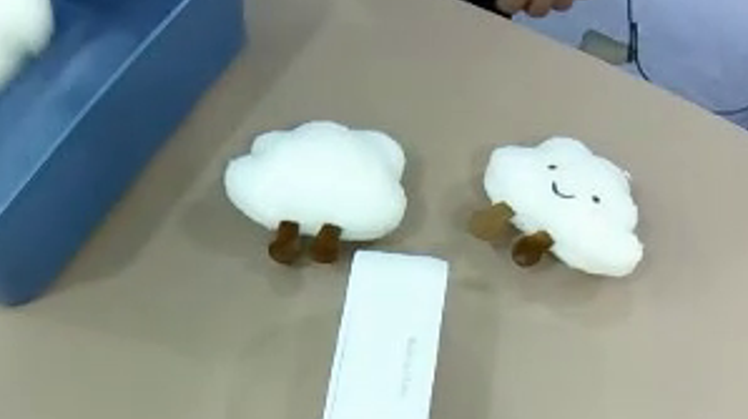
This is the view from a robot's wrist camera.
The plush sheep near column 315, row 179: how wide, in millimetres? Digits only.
98

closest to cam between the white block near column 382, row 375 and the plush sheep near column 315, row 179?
white block

